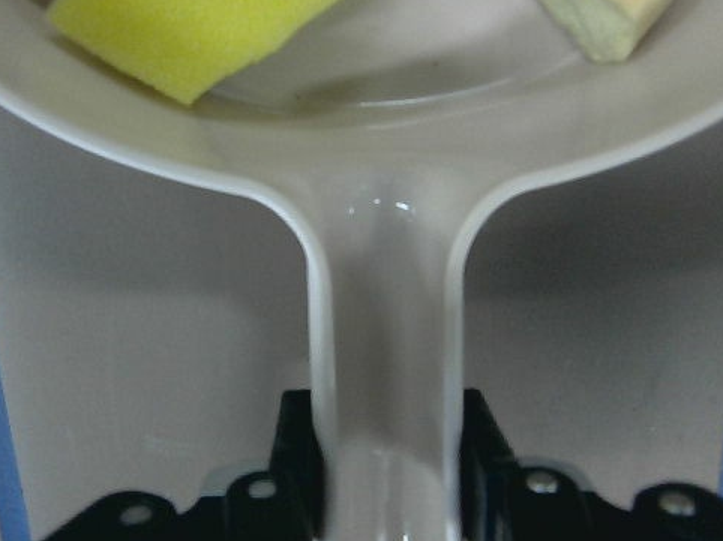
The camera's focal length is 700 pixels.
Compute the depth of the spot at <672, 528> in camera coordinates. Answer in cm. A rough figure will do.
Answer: 10 cm
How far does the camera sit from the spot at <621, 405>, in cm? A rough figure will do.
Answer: 23 cm
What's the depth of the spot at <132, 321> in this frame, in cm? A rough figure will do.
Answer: 21 cm
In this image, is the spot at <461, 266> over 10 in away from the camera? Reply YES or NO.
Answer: NO
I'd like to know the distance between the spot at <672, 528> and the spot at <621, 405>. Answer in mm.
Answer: 132 mm
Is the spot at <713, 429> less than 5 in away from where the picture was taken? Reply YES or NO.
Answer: NO
